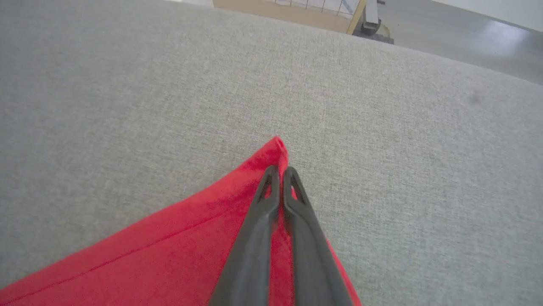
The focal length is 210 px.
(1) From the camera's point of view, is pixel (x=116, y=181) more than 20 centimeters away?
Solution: no
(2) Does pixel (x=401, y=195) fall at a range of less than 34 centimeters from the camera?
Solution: yes
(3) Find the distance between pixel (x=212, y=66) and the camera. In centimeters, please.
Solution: roughly 17.4 centimeters
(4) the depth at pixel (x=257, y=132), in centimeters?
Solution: roughly 15.2 centimeters
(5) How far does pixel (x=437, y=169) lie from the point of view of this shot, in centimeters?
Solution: roughly 15.2 centimeters
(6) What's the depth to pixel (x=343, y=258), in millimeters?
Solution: roughly 123 millimeters
